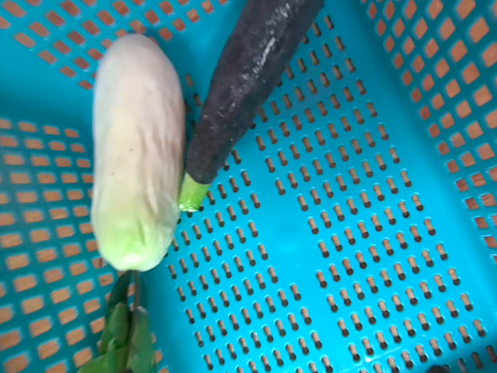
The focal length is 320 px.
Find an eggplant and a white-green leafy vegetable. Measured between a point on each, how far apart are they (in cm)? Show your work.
Eggplant: pixel (285, 2), depth ≈ 17.4 cm
White-green leafy vegetable: pixel (139, 107), depth ≈ 17.8 cm
Gap in the image plane ≈ 9.7 cm
Depth gap = 17.8 - 17.4 = 0.4 cm
Straight-line distance = √(gap in the image plane² + depth gap²) = √(9.7² + 0.4²) = 9.7 cm
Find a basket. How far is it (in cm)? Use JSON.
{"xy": [475, 202], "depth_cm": 18.1}
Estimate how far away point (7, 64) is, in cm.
17.9
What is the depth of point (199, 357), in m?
0.213
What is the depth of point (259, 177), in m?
0.211
